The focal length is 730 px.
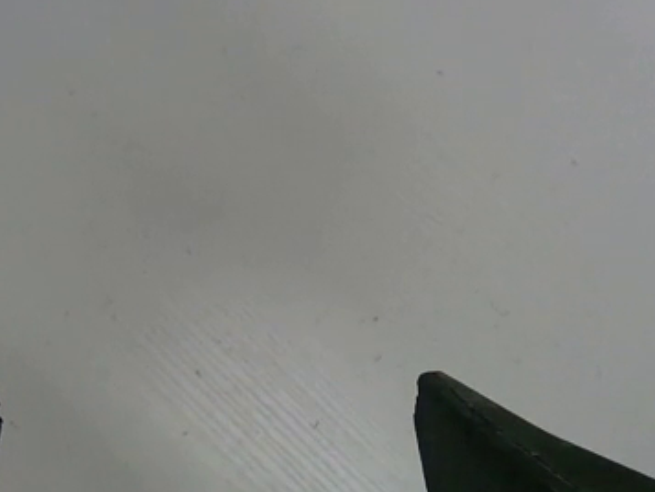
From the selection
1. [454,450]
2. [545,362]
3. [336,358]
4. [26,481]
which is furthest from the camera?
[545,362]

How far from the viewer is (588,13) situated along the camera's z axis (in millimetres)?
440

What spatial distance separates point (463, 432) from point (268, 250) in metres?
0.236

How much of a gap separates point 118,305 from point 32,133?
3.63 inches

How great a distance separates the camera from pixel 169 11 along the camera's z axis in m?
0.368

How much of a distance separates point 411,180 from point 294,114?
2.68 inches

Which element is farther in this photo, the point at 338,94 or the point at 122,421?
the point at 338,94

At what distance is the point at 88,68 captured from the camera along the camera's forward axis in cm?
34.8

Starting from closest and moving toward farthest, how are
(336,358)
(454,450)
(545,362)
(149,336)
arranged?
(454,450), (149,336), (336,358), (545,362)

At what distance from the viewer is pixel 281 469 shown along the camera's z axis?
32.2 centimetres

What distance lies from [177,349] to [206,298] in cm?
2.8

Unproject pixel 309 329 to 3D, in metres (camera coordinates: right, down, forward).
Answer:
(-0.009, 0.040, 0.344)

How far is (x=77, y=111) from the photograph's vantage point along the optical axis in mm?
341

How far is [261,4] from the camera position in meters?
0.383

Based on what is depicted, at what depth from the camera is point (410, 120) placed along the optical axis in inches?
15.32

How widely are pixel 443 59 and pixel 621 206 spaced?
12.3 cm

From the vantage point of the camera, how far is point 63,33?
0.349 meters

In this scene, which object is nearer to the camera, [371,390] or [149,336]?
[149,336]

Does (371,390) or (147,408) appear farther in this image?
(371,390)

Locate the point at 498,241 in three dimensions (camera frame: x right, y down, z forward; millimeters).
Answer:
(85, -2, 384)

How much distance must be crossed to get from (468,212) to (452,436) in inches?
10.52

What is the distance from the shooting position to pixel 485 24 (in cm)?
41.8

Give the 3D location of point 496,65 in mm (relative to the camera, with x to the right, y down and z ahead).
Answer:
(89, -97, 413)
